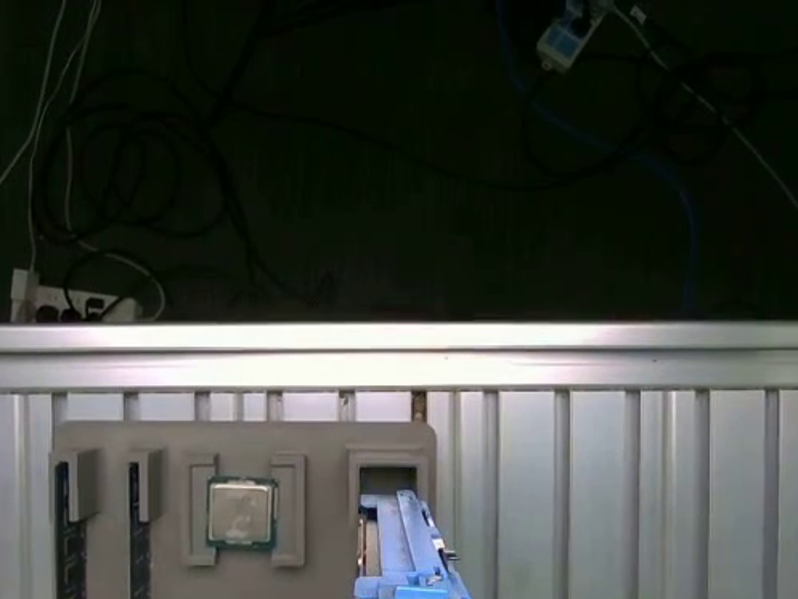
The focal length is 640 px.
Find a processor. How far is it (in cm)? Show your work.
Position in the image: (244, 514)
Endpoints: (240, 547), (243, 477)
Size in pixels = √((243 - 240)² + (547 - 477)²) = 70 px
Real size ≈ 3.7 cm
Distance from the camera = focal length × real size / size in pixels = 640 × 3.7 / 70 = 33.8 cm
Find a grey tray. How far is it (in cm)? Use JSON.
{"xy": [325, 442], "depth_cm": 34.4}
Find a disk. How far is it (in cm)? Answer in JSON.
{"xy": [403, 548], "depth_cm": 18.5}
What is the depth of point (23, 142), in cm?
117.0
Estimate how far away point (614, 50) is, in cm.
116.6
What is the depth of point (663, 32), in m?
1.166
